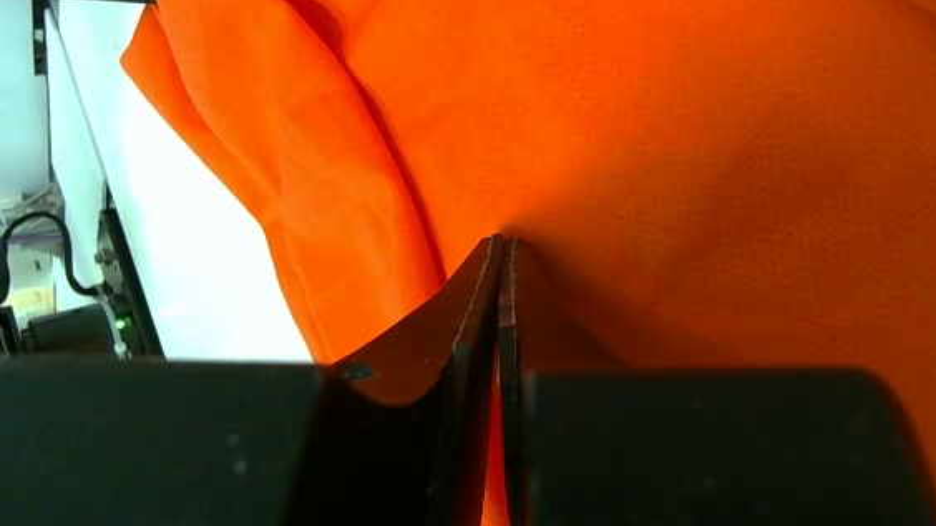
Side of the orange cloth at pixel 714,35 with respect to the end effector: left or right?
right

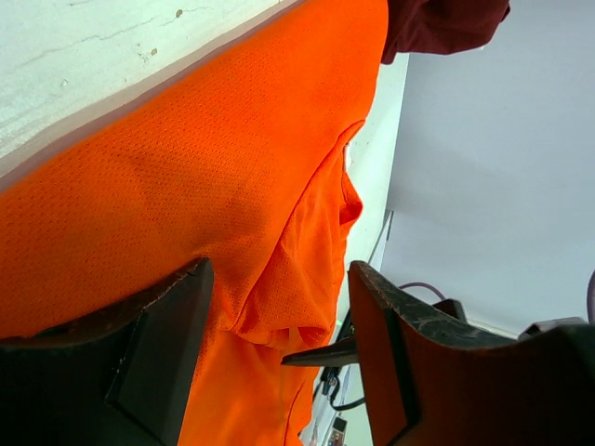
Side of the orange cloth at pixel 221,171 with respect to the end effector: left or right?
left

